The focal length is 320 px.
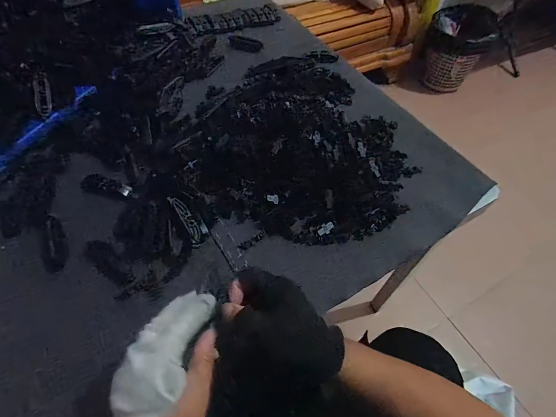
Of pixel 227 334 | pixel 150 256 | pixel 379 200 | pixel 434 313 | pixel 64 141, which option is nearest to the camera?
pixel 227 334

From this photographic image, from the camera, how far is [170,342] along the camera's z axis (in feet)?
0.843

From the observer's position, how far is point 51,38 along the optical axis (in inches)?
22.52

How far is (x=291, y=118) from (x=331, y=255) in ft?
0.696

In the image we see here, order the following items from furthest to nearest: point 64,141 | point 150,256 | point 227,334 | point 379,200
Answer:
1. point 64,141
2. point 379,200
3. point 150,256
4. point 227,334

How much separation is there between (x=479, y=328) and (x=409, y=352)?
494 mm

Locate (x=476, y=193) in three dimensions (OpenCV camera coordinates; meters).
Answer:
(0.291, -0.022, 0.476)

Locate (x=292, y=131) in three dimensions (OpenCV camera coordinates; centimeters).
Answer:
(2.2, -11.3, 47.6)

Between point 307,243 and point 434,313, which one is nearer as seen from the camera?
point 307,243

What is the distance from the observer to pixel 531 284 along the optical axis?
66.8cm

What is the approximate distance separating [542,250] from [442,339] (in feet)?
1.421

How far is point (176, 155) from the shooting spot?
1.616ft

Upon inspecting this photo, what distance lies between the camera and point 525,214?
581 millimetres

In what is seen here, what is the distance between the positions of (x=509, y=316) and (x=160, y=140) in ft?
2.777

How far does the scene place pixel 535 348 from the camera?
73.9cm

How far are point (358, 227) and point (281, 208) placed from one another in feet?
0.348

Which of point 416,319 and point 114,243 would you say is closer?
point 114,243

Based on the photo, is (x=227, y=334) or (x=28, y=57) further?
(x=28, y=57)

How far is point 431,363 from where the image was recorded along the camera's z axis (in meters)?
0.458

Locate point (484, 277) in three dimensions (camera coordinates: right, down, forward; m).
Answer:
(0.483, 0.162, 0.760)

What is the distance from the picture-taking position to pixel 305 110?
507 millimetres

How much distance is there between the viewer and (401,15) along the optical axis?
1.340 m

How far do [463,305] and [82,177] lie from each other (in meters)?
0.900
